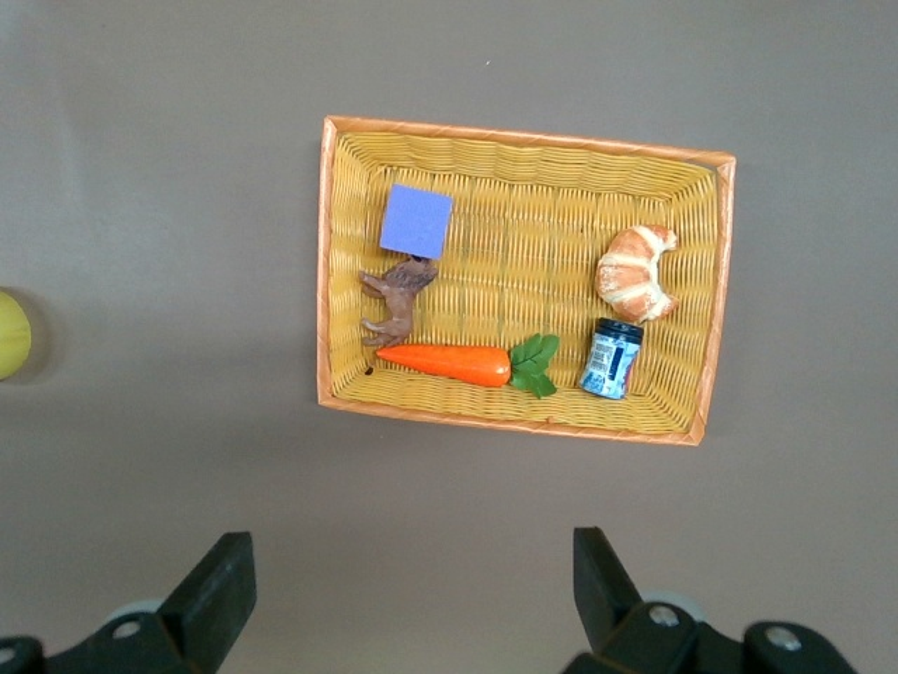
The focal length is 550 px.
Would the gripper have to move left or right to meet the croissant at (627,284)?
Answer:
I'm going with right.
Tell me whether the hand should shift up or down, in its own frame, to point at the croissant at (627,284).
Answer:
You'd move up.
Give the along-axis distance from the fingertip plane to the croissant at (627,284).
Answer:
0.385 m from the fingertips.
